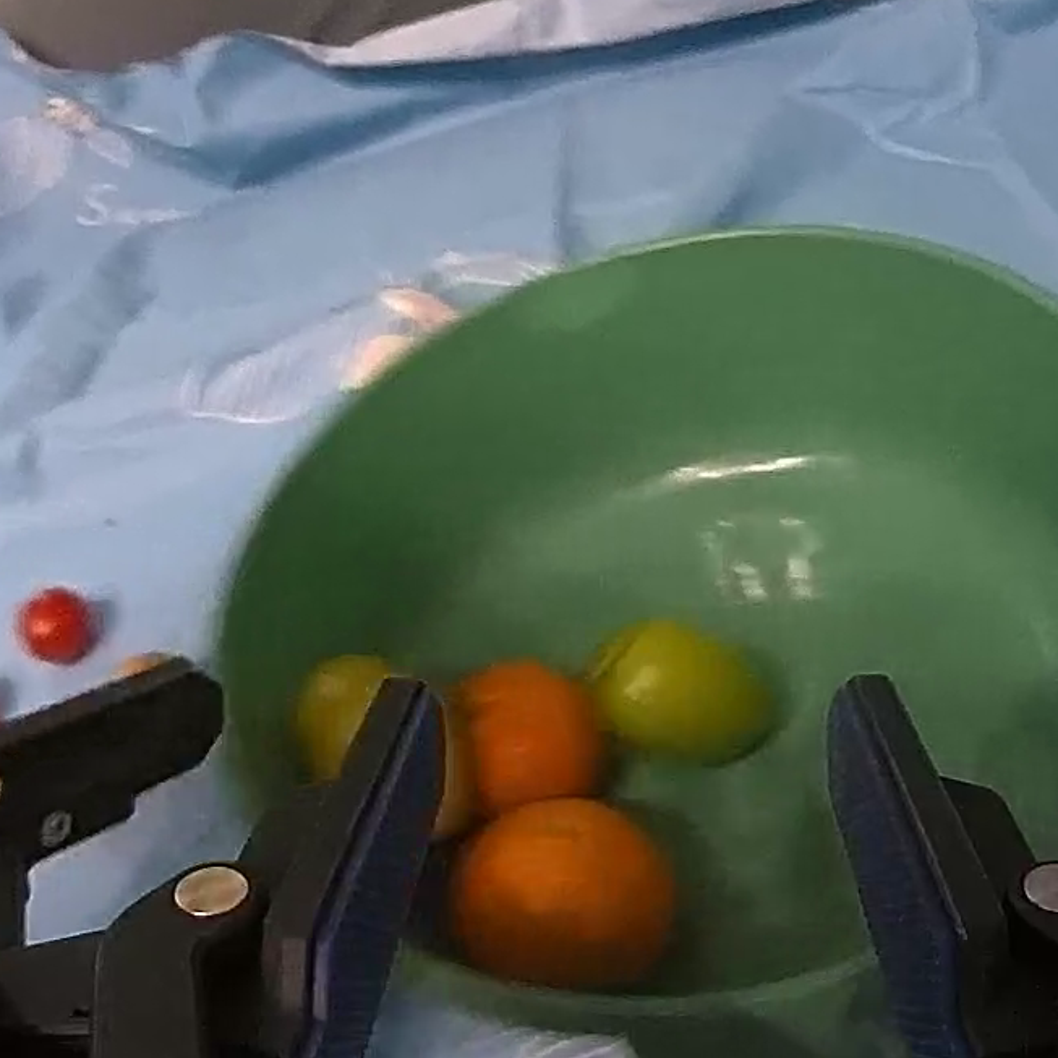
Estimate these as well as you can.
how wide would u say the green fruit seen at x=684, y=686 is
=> 45 mm
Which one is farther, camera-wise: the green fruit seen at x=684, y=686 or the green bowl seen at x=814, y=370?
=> the green bowl
